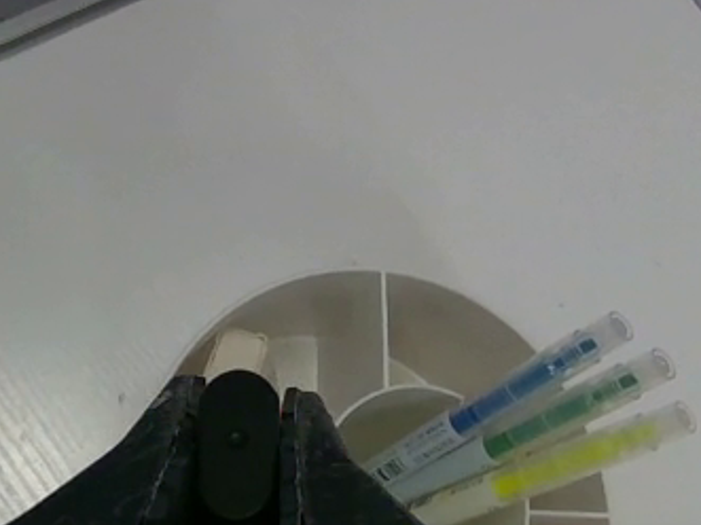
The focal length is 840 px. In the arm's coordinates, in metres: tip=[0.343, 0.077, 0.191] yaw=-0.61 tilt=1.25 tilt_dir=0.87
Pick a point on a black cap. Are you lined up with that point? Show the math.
Black cap: pixel (236, 473)
Going straight down, the gripper lands at: (127, 517)
Offset right in the image ≈ -0.009 m (as if seen from straight overhead; perspective puts the point's pixel right of the landing spot)
Offset up in the image ≈ -0.017 m (as if seen from straight overhead; perspective puts the point's pixel above the landing spot)
Image right, in the arm's axes = (cos(yaw), sin(yaw)) = (cos(-0.61), sin(-0.61)) = (0.820, -0.573)
Image up, in the arm's axes = (-sin(yaw), cos(yaw)) = (0.573, 0.820)
Move = offset right · image right + offset up · image up = -0.009 · (0.820, -0.573) + (-0.017) · (0.573, 0.820) = (-0.017, -0.009) m
Goal = tip + move = (0.343, 0.077) + (-0.017, -0.009) = (0.326, 0.068) m
Distance to move = √((-0.017)² + (-0.009)²) = 0.019 m
Lined up (within 0.02 m)? 0.019 < 0.02, so yes
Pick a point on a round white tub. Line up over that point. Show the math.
Round white tub: pixel (450, 295)
Going straight down, the gripper lands at: (127, 517)
Offset right in the image ≈ 0.087 m
Offset up in the image ≈ 0.063 m
Image right, in the arm's axes = (cos(yaw), sin(yaw)) = (cos(-0.61), sin(-0.61)) = (0.820, -0.573)
Image up, in the arm's axes = (-sin(yaw), cos(yaw)) = (0.573, 0.820)
Move = offset right · image right + offset up · image up = 0.087 · (0.820, -0.573) + 0.063 · (0.573, 0.820) = (0.107, 0.002) m
Goal = tip + move = (0.343, 0.077) + (0.107, 0.002) = (0.450, 0.079) m
Distance to move = √(0.107² + 0.002²) = 0.107 m
Lined up to begin with (within 0.02 m)? 0.107 ≥ 0.02, so no
